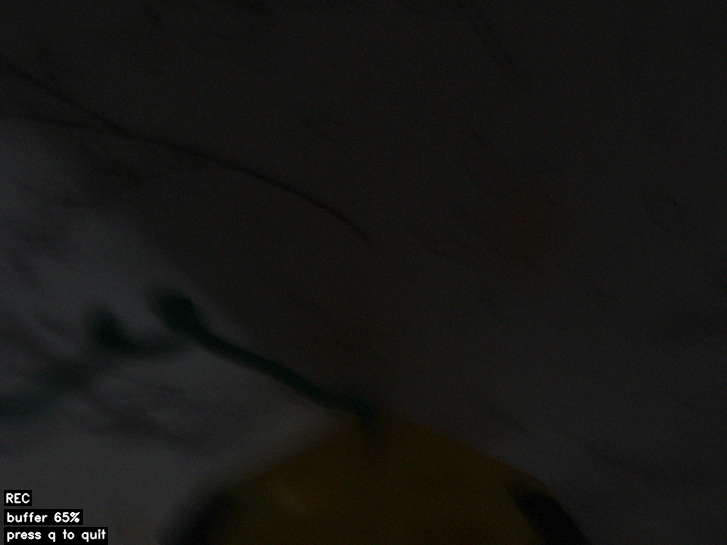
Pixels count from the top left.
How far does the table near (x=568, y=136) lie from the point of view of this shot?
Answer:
Close to 6.6 centimeters.
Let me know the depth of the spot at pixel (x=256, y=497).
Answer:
Roughly 6.3 centimeters.
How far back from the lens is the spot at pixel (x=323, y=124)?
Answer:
About 6.5 centimeters from the camera.
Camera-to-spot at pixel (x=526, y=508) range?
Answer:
Maybe 5.9 centimeters.
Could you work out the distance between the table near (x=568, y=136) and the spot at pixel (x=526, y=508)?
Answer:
Around 5.3 centimeters, point to point.
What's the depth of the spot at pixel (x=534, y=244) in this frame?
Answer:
The camera is 7.5 centimeters from the spot at pixel (x=534, y=244).
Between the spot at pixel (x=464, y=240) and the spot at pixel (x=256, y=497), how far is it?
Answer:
About 5.1 centimeters.
